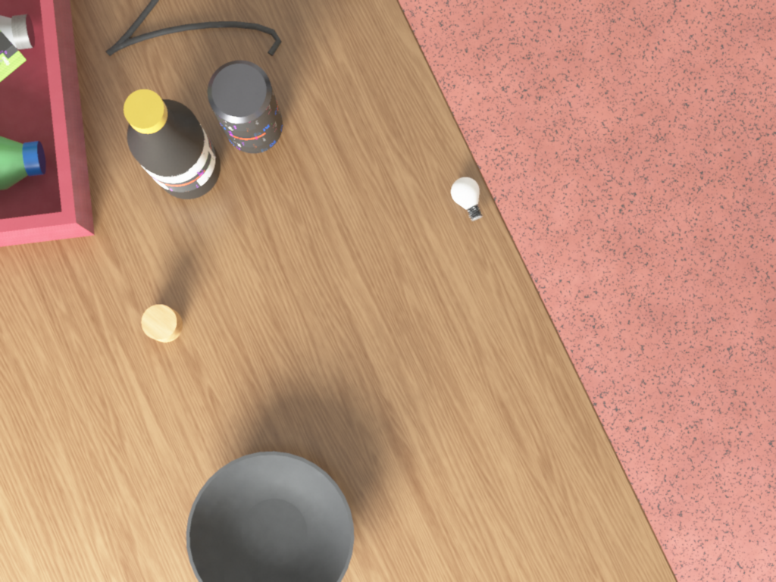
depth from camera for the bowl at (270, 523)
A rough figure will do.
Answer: The camera is 1.2 m from the bowl at (270, 523).
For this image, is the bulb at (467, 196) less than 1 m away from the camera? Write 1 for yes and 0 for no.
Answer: 0
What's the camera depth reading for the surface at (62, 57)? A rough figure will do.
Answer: Looks like 1.2 m.
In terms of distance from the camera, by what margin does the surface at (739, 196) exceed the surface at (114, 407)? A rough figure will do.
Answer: The surface at (739, 196) is 0.7 m farther back.
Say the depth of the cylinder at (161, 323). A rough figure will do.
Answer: The depth is 1.2 m.
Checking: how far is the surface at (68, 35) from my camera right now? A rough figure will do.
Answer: It's about 1.2 m away.
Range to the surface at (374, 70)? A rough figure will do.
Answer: Looks like 1.3 m.
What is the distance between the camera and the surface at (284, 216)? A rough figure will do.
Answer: Its depth is about 1.2 m.
